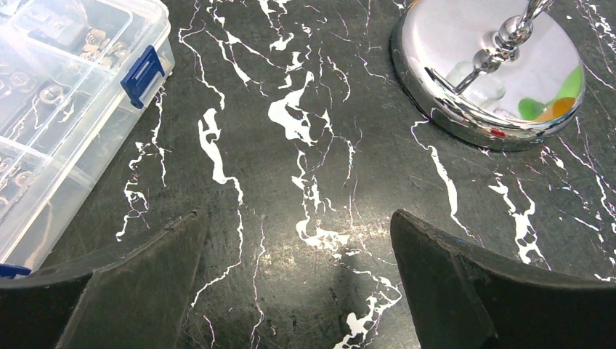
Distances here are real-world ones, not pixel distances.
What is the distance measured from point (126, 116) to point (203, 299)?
0.108 m

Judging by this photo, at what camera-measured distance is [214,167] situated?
189 mm

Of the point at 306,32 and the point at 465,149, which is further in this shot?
the point at 306,32

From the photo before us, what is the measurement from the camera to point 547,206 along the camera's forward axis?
0.209 meters

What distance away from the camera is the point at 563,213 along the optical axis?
208 mm

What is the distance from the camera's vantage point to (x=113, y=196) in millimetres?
175

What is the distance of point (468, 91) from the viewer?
0.214 m

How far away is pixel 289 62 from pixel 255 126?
5.9cm

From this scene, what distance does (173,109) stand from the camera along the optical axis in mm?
200

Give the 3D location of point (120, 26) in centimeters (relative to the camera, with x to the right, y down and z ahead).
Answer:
(-10.1, -8.4, 17.3)

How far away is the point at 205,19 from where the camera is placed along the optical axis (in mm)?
230

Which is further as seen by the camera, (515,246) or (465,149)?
(465,149)

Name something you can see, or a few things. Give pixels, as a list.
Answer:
- clear plastic box (65,109)

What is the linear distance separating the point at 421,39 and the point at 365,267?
0.163 metres

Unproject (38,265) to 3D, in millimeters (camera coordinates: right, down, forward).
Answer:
(-131, 44, 153)

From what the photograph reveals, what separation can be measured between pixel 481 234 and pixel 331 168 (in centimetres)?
10.3

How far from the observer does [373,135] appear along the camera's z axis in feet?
0.694

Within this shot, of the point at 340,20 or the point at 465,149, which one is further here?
the point at 340,20
